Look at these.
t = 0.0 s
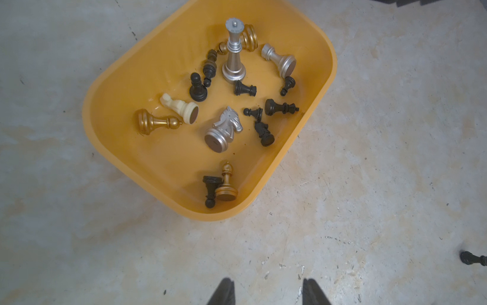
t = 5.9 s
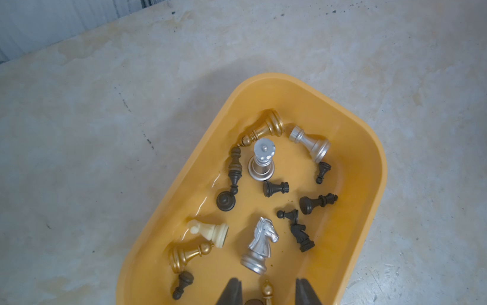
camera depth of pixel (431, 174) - 24.3 cm.
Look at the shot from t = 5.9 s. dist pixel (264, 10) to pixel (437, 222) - 35.2 cm.
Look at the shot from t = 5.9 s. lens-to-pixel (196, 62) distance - 27.0 cm.
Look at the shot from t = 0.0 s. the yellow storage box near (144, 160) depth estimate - 22.7 cm.
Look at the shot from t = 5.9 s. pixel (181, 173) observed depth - 16.8 cm.
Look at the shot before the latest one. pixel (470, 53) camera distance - 37.5 cm.
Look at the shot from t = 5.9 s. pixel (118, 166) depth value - 23.3 cm.
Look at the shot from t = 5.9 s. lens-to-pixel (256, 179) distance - 22.4 cm.
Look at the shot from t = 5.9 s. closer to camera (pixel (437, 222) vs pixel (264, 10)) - Pixel (437, 222).
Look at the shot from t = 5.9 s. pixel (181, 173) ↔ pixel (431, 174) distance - 31.2 cm.
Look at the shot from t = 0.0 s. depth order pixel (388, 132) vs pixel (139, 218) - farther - Pixel (388, 132).
